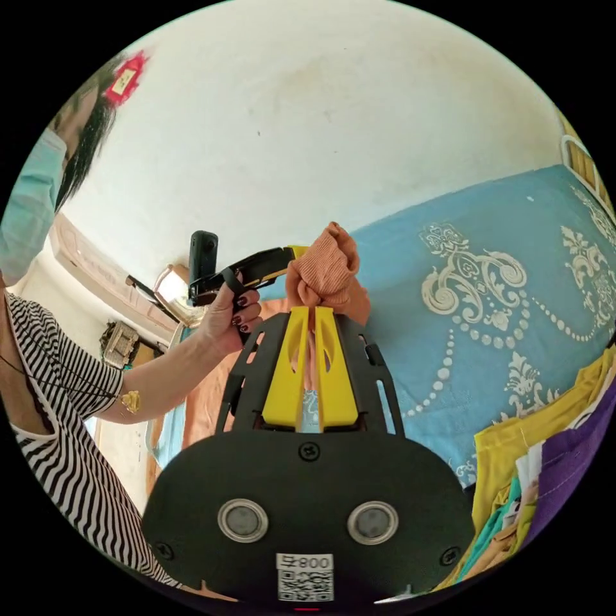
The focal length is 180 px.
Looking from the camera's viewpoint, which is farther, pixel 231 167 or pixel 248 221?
pixel 248 221

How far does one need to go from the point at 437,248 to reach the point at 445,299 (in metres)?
0.156

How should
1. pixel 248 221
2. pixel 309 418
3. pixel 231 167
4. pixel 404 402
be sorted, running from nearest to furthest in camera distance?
1. pixel 404 402
2. pixel 309 418
3. pixel 231 167
4. pixel 248 221

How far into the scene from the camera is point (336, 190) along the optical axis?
1.631ft

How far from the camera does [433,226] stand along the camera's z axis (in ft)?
1.323

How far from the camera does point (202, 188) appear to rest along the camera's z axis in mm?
481

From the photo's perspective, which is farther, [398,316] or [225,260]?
[225,260]

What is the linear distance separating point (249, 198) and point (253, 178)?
0.074m

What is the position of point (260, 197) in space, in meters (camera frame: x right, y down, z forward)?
(-0.172, -0.393, 0.526)

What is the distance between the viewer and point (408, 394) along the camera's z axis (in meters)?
0.266

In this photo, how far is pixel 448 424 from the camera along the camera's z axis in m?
0.201

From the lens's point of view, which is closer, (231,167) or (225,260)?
(231,167)

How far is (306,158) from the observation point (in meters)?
0.416

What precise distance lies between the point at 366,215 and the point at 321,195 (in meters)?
0.173

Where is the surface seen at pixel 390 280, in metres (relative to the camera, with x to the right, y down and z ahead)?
(0.190, -0.079, 0.404)

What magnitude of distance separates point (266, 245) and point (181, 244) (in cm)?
43.1

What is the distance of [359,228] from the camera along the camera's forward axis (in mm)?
599

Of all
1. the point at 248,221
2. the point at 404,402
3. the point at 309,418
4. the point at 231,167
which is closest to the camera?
the point at 404,402

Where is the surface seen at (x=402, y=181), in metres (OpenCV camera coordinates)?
(0.289, -0.416, 0.441)

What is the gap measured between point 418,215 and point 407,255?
0.189 metres

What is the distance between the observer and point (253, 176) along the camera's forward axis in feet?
1.527

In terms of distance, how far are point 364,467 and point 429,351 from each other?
1.025 ft

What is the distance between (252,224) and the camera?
2.015 feet
